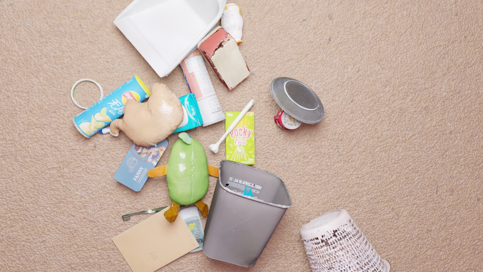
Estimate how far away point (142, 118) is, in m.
0.872
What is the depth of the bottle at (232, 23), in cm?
98.3
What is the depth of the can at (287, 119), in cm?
100.2
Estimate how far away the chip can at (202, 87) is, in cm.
98.2
